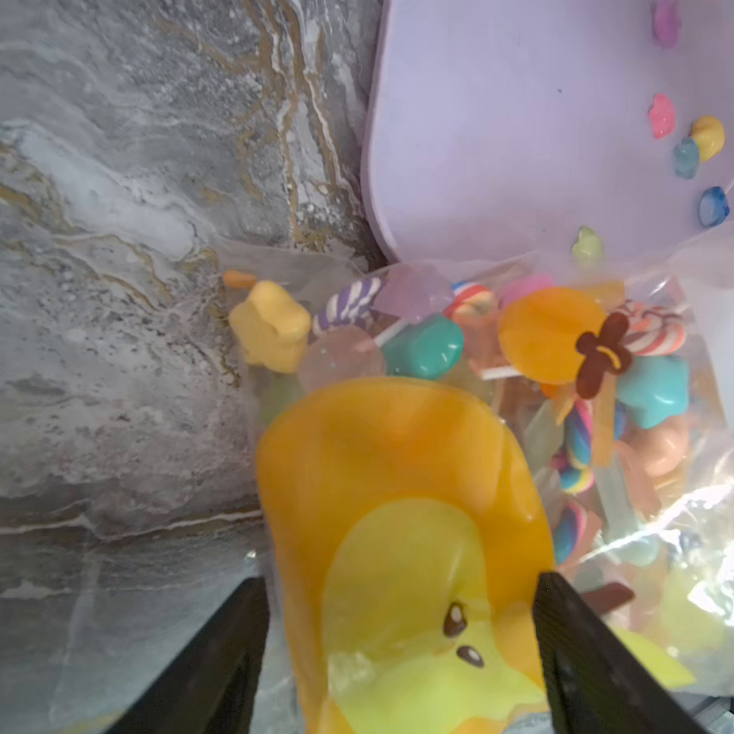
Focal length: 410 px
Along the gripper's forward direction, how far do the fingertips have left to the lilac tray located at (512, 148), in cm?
12.6 cm

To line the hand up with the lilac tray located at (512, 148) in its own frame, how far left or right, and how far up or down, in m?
right: 0.045 m and up: 0.084 m

